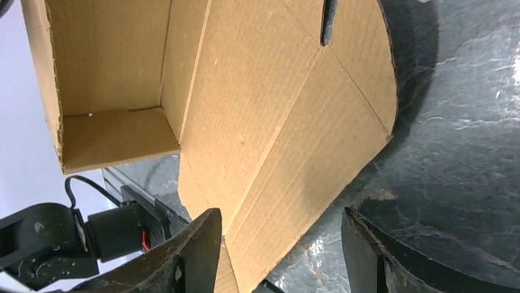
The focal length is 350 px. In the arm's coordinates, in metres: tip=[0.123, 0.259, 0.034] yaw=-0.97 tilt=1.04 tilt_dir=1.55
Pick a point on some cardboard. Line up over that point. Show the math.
Cardboard: at (196, 56)
Going straight down, the gripper lands at: (321, 205)
Error right in the picture ≈ -0.125 m
Error up in the picture ≈ 0.063 m
Picture right, in the arm's axes = (cos(yaw), sin(yaw)) = (cos(-0.97), sin(-0.97)) = (0.565, -0.825)
Picture up, in the arm's axes = (-sin(yaw), cos(yaw)) = (0.825, 0.565)
Move = error right * picture right + error up * picture up = -0.125 * (0.565, -0.825) + 0.063 * (0.825, 0.565) = (-0.019, 0.139) m
Goal = tip + move = (0.123, 0.259) + (-0.019, 0.139) = (0.104, 0.398) m
Length of the move = sqrt((-0.019)^2 + 0.139^2) = 0.140 m
Lined up to begin with (within 0.02 m)? 0.140 >= 0.02, so no
